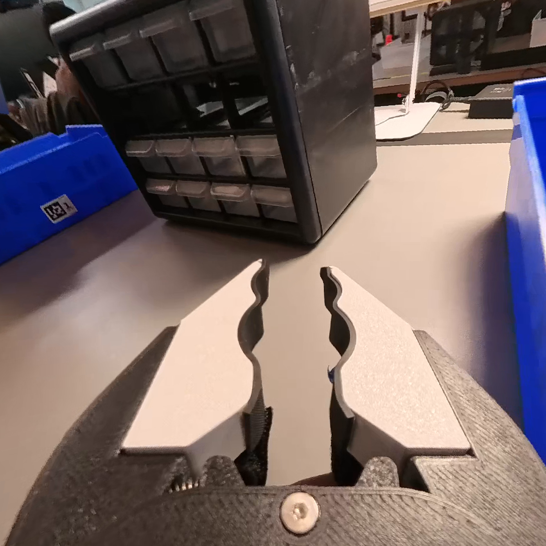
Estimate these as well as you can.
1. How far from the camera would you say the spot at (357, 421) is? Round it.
Somewhere near 7cm.
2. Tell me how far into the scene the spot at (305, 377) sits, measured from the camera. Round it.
I'd estimate 20cm.
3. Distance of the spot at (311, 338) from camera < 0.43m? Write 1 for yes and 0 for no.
1
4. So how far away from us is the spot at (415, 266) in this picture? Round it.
Around 26cm.
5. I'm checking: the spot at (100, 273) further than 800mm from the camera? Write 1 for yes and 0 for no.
0
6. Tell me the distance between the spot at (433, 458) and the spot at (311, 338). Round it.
Best guess: 17cm.
